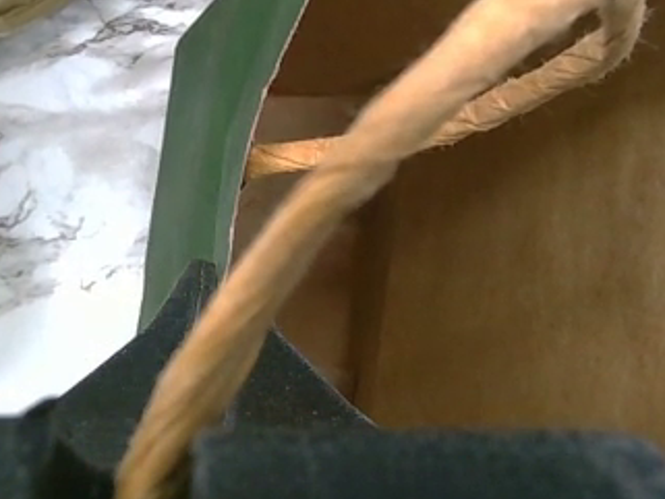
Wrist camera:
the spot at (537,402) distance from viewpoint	10 inches
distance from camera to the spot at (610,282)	9 inches
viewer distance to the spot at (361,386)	12 inches
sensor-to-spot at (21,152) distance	16 inches
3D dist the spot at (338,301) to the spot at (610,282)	5 inches
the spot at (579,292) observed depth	9 inches
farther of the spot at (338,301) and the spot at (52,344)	the spot at (52,344)
